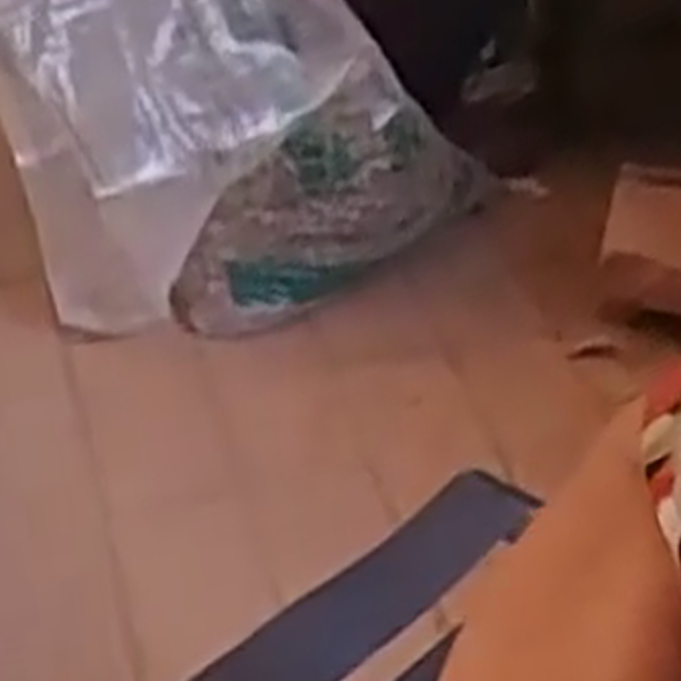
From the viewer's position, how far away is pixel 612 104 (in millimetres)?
1974

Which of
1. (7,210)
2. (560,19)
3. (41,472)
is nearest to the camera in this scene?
(41,472)

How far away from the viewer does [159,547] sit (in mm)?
1377

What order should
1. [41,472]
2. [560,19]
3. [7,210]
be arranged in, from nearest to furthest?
[41,472] < [7,210] < [560,19]

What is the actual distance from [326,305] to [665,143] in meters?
0.693

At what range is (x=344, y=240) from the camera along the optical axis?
5.162 ft

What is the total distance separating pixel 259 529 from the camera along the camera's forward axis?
1399mm

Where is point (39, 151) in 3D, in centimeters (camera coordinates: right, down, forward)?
(-26.7, -16.9, 147.0)

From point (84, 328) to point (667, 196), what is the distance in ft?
1.932

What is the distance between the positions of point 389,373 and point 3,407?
0.348m

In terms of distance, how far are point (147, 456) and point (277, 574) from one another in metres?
0.163

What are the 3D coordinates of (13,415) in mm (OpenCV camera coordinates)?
(-281, 65, 1428)

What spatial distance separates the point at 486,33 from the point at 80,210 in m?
0.521

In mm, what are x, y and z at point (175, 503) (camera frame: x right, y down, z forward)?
(-140, 139, 1405)

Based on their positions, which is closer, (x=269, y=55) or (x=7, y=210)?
(x=269, y=55)

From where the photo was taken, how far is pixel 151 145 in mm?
1389

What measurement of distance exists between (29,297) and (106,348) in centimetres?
11.2

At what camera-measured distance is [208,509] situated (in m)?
1.406

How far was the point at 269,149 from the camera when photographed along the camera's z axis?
56.70 inches

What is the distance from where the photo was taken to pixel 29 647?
1274 millimetres

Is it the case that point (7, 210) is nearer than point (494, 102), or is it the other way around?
point (7, 210)

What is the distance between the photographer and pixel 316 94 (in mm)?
1467

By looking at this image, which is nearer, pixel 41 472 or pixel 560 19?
pixel 41 472
